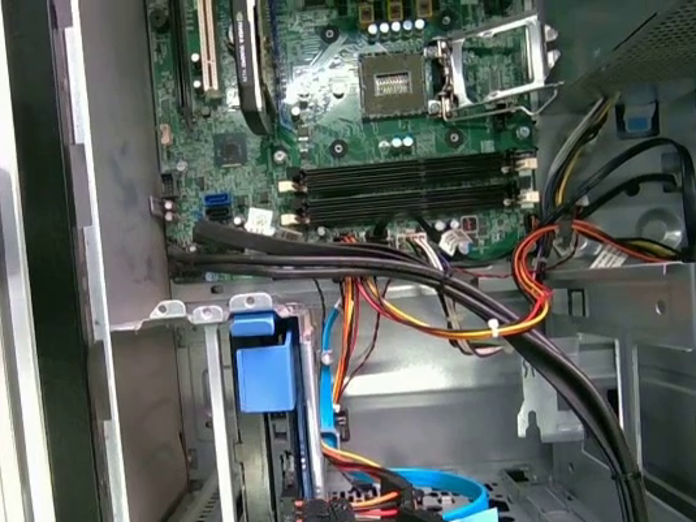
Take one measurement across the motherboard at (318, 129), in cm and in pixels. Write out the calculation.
True size: about 24.6 cm
Opposite edges: (156, 129), (534, 129)
Size in the image = 534 - 156 = 378 px
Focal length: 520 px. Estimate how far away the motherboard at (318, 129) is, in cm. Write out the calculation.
Depth = focal length * true size / size in the image = 520 * 24.6 / 378 = 33.8 cm
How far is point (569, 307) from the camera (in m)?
0.301
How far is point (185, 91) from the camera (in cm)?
33.8
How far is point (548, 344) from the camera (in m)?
0.251
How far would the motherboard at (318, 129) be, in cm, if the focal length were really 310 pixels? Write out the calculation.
Depth = focal length * true size / size in the image = 310 * 24.6 / 378 = 20.2 cm
